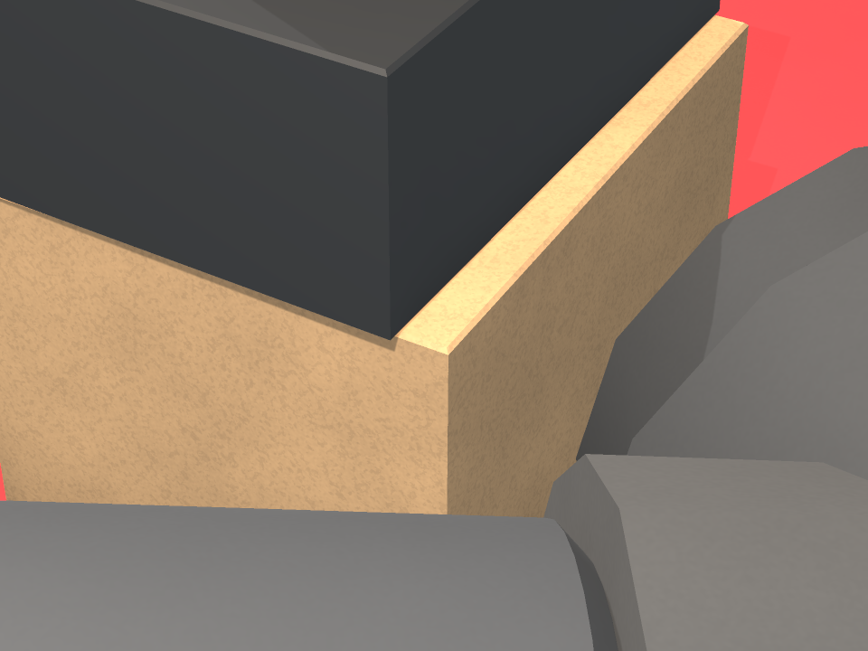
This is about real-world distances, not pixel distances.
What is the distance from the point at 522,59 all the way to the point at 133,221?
76mm

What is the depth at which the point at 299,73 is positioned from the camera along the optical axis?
333 millimetres

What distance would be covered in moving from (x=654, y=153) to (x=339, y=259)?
9.3 cm

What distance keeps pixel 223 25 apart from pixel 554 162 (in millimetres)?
84

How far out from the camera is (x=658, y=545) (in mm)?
183

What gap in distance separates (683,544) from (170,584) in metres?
0.04

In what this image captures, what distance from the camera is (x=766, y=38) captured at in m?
0.63

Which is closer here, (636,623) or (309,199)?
(636,623)

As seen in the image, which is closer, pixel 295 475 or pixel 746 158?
pixel 295 475

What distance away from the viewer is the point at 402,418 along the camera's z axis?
369 mm

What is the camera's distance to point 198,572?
0.599 feet

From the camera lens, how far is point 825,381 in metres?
0.21

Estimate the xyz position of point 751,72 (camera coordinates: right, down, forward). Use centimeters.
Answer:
(9.4, -7.5, 60.9)

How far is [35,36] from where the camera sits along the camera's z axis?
1.185ft

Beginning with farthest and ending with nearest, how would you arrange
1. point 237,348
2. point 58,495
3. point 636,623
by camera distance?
point 58,495
point 237,348
point 636,623

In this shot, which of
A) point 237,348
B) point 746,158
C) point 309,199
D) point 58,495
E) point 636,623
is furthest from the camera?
point 746,158

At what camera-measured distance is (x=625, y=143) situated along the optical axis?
1.338ft

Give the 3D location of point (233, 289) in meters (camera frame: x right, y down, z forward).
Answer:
(-0.036, -0.006, 0.374)

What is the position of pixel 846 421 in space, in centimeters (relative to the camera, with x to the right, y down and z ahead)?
(4.1, 1.0, 20.6)

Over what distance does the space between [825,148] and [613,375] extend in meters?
0.28

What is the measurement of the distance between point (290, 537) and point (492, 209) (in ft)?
0.63

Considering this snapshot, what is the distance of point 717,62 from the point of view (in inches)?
17.18

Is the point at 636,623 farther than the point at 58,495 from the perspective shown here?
No
